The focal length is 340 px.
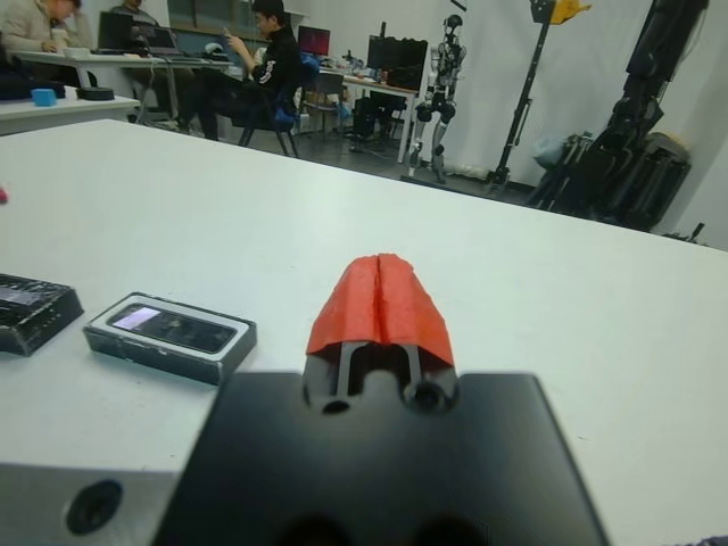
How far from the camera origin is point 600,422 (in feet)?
0.827

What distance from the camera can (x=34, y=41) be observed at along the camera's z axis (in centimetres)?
203.9

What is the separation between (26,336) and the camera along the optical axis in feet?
0.743

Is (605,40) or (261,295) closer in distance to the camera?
(261,295)

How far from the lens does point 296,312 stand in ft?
1.018

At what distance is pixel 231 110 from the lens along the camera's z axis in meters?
2.432

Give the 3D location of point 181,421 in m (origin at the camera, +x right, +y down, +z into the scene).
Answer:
(-0.120, 0.078, 0.209)

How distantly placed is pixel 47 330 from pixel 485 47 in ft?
11.821

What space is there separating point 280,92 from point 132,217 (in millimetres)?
2411

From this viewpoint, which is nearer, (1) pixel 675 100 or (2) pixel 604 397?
(2) pixel 604 397

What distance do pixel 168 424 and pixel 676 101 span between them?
3.546 metres

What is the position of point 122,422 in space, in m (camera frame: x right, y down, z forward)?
(-0.152, 0.077, 0.203)

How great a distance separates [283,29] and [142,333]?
269.8 cm

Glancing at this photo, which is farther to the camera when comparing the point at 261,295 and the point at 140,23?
the point at 140,23

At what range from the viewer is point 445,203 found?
611 millimetres

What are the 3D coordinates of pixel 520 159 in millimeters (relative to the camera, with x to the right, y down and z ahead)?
(1362, -1264, 3180)

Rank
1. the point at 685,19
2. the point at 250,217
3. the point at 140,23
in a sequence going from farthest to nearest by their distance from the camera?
the point at 140,23 → the point at 685,19 → the point at 250,217

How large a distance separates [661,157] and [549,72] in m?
1.134

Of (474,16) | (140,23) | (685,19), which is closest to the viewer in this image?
(685,19)

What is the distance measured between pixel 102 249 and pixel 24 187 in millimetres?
242

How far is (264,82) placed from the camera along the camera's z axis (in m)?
2.323

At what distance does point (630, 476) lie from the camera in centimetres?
21.9

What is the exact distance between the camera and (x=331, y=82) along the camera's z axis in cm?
326.6
